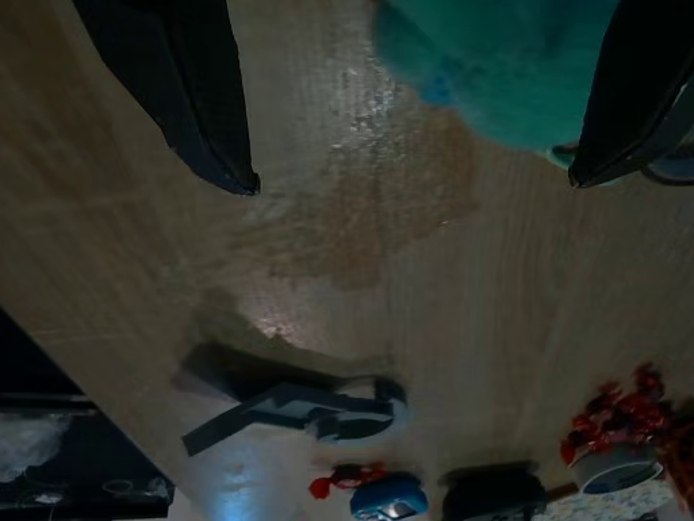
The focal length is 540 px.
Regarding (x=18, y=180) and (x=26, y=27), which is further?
(x=18, y=180)

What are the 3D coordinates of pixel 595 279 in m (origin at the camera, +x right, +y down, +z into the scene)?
(0.145, 0.011, 0.304)

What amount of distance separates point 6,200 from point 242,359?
15.9 cm

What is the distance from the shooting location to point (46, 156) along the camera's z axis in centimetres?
20.6

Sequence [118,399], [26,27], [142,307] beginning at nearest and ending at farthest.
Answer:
[26,27]
[142,307]
[118,399]

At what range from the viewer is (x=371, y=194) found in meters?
0.238

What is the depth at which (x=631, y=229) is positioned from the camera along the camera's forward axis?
27.3 centimetres

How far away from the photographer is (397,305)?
305 millimetres

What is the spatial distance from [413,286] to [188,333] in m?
0.130

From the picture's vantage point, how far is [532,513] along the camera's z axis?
21.90 inches

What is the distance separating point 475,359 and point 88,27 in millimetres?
333

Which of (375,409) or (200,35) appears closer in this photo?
(200,35)

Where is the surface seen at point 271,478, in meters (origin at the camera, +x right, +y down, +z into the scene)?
(-0.070, 0.204, 0.507)

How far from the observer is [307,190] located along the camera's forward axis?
23.3 centimetres

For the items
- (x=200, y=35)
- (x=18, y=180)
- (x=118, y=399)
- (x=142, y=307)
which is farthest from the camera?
(x=118, y=399)

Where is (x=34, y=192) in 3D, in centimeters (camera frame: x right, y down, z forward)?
(-12.6, -2.7, 22.0)

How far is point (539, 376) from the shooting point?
1.303ft

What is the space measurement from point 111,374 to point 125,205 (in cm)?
14.7

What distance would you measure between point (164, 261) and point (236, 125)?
0.578ft

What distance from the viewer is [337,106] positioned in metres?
0.200

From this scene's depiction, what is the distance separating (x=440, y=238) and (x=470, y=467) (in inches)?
14.24

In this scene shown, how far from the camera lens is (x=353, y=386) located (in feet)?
1.224

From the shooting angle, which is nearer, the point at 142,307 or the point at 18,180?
the point at 18,180
